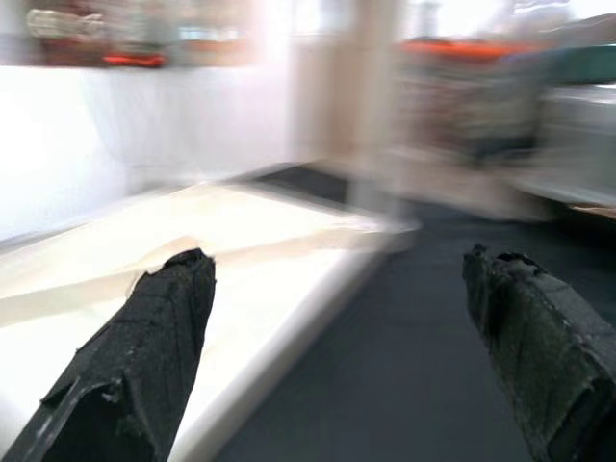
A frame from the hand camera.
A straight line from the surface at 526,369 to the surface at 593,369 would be 1.8 centimetres long.
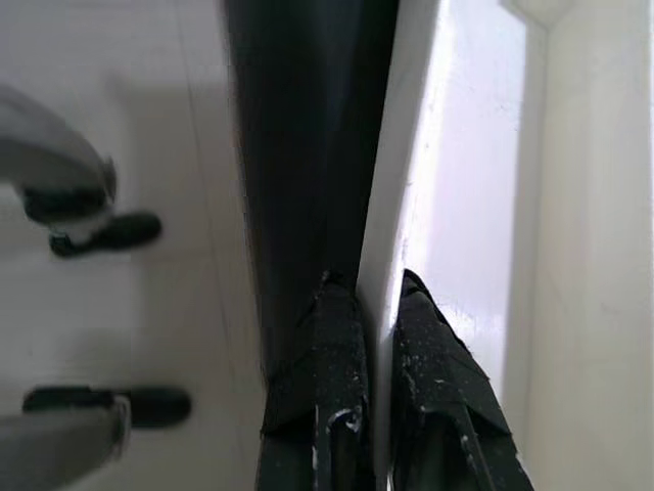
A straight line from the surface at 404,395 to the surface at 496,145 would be 16.8 centimetres long.
